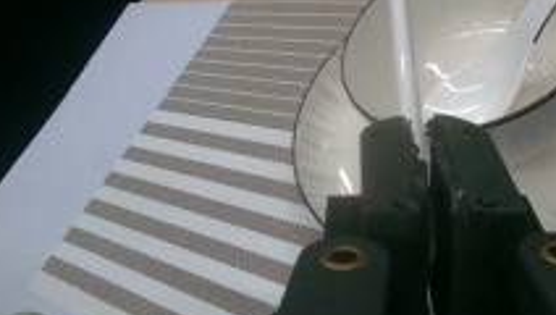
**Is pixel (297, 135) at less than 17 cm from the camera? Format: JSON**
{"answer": false}

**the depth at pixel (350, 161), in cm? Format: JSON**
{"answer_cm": 30.4}

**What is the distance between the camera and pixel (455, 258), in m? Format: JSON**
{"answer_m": 0.074}

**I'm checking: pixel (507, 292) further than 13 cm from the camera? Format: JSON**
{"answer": false}

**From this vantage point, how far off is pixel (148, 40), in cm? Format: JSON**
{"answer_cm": 52.4}

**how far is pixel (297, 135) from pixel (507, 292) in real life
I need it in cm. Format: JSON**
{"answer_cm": 24.3}

